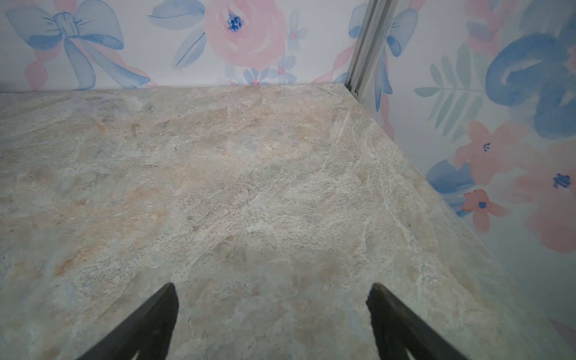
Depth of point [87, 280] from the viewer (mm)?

160

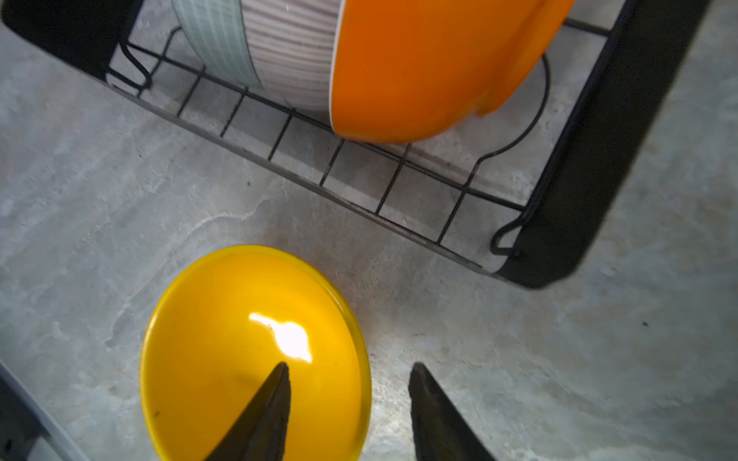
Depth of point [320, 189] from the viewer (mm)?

175

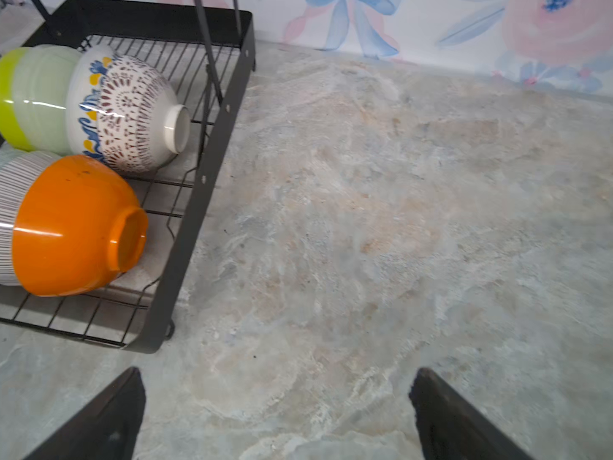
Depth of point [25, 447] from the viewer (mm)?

224

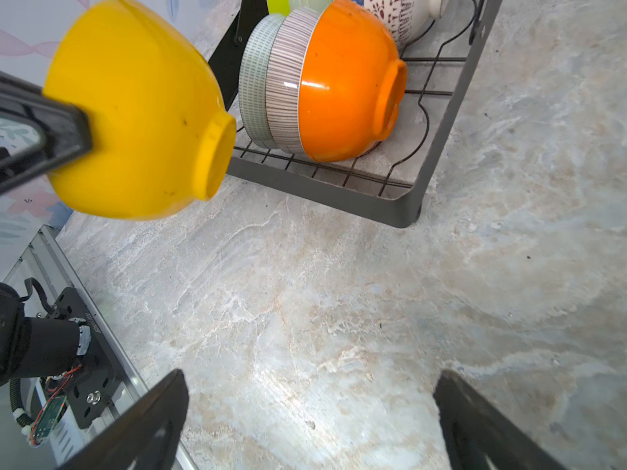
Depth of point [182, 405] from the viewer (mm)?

86

